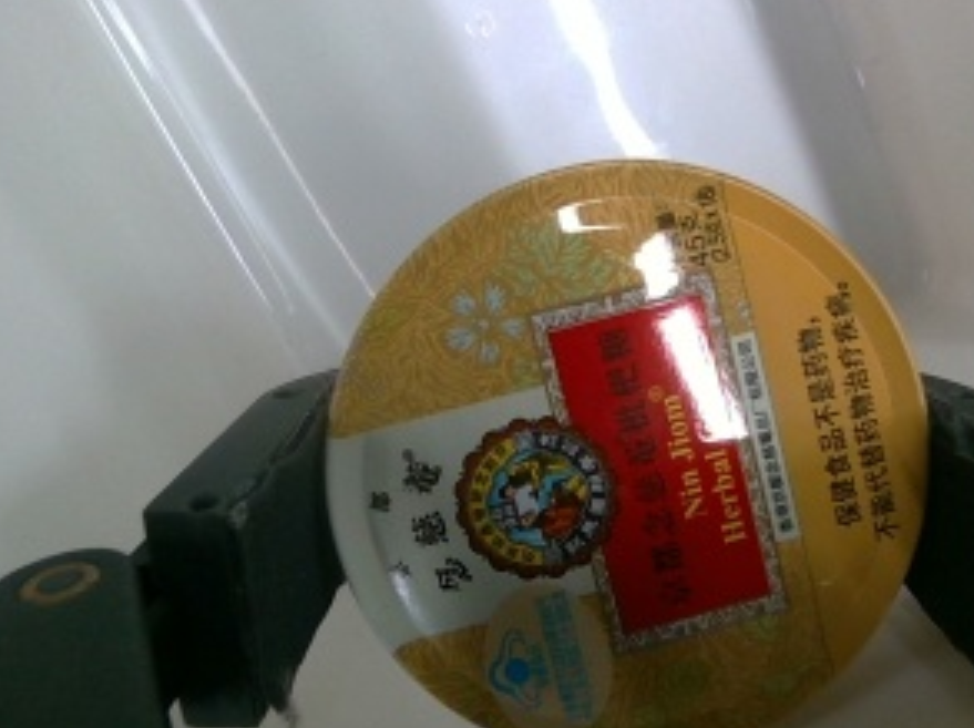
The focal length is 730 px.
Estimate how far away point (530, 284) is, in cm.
6.7
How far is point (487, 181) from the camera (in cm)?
16.7
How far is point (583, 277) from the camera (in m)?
0.07
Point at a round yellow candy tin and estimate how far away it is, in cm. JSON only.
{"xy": [629, 420], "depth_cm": 7.0}
